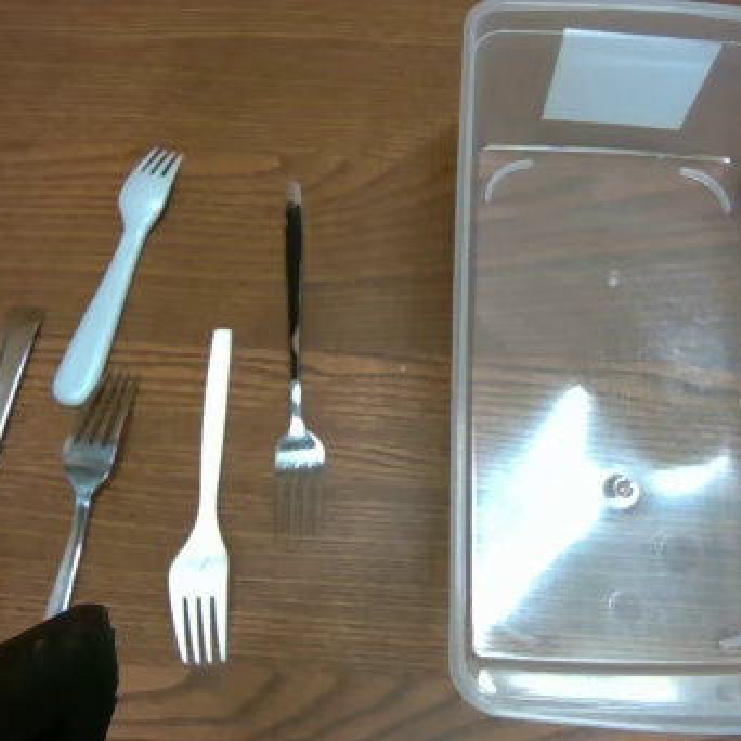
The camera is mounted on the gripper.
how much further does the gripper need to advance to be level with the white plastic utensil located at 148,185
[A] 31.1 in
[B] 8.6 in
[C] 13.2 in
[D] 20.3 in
[C] 13.2 in
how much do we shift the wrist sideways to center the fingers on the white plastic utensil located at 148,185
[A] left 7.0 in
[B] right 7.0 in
[A] left 7.0 in
